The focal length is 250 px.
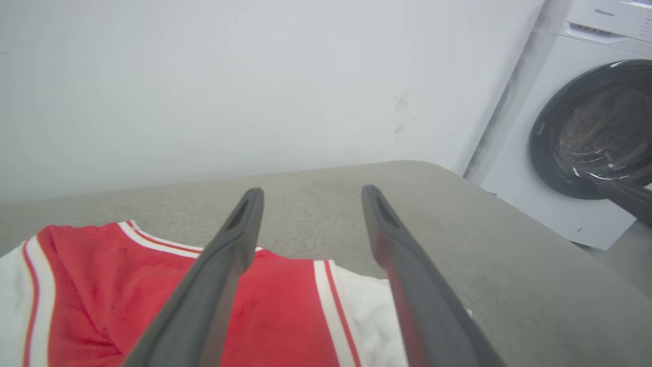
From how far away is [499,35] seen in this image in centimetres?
83.0

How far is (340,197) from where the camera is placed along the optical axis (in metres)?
0.398

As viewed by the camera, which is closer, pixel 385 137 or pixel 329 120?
pixel 329 120

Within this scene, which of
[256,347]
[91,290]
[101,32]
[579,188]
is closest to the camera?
[256,347]

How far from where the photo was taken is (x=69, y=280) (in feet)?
0.638

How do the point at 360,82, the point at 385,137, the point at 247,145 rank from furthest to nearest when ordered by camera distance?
the point at 385,137 → the point at 360,82 → the point at 247,145

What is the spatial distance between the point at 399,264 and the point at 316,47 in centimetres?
57.8

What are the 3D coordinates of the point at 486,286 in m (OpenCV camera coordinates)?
(0.189, 0.130, 0.284)

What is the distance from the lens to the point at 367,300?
0.545 ft

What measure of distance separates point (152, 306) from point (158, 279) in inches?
1.09

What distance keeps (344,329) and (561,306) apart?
311mm

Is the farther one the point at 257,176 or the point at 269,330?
the point at 257,176

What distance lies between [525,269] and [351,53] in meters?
0.548

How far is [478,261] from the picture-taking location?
1.046 ft

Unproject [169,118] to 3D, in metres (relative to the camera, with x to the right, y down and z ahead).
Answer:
(-0.299, -0.111, 0.478)

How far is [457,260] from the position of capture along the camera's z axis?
1.029 feet

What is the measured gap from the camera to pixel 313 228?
31.9 centimetres

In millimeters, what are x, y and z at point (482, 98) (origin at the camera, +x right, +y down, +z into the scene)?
(612, -297, 946)

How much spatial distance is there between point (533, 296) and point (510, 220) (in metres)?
0.183

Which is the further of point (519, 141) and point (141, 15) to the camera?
point (519, 141)

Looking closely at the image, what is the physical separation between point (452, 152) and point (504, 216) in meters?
0.623

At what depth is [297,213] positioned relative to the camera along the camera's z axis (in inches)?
13.47

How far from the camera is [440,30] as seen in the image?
2.307 ft
